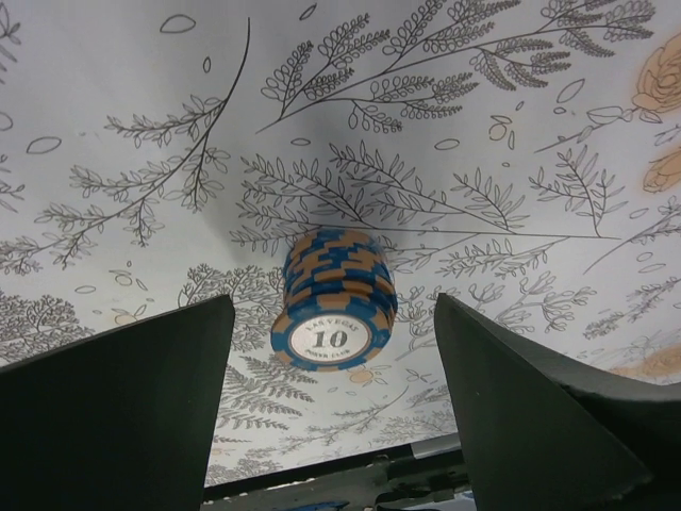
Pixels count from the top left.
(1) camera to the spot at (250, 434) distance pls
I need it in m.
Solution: 0.265m.
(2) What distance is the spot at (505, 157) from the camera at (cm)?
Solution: Around 14.1cm.
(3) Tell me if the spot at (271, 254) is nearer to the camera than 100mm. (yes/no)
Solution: No.
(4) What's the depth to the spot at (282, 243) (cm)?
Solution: It's 15.8cm away.
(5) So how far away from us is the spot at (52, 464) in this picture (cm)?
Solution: Approximately 6.5cm.
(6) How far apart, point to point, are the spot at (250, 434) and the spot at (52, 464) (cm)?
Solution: roughly 21.7cm
